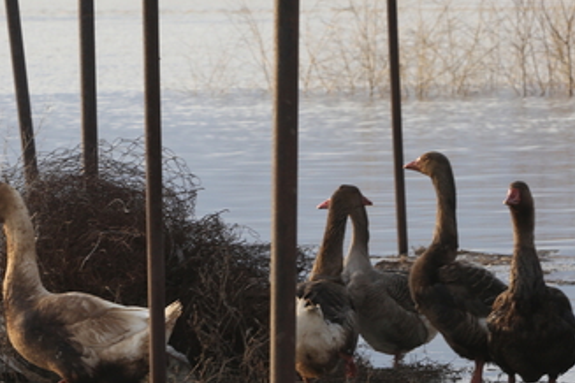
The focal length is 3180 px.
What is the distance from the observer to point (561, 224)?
107 ft

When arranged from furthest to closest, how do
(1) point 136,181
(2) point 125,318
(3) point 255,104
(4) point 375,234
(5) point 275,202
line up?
1. (3) point 255,104
2. (4) point 375,234
3. (1) point 136,181
4. (2) point 125,318
5. (5) point 275,202

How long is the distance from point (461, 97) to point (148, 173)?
4821 centimetres

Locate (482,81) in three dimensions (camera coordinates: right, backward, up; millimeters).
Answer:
(4232, -69338, 2383)

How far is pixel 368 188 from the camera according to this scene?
121 ft

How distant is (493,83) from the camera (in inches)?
2634

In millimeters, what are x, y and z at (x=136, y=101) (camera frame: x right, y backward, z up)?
(-3044, -64057, 1824)

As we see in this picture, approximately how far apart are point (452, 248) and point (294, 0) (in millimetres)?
7808

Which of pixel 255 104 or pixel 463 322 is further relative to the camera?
pixel 255 104

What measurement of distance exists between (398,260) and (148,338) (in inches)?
291

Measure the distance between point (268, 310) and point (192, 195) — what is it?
4.38 feet

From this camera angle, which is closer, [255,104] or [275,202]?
[275,202]

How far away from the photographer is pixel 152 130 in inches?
625

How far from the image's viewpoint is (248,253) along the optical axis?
2005cm

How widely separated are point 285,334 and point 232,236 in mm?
9151

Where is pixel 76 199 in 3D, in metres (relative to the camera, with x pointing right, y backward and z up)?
(-1.34, -20.17, -0.05)

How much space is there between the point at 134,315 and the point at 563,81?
48.7 m

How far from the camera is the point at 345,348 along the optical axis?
1787cm

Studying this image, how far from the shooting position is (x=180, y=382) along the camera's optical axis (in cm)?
1926

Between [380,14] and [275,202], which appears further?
[380,14]

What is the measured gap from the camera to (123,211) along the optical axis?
20088mm

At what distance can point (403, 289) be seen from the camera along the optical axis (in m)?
19.7

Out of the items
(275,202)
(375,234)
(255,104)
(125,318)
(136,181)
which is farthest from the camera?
(255,104)
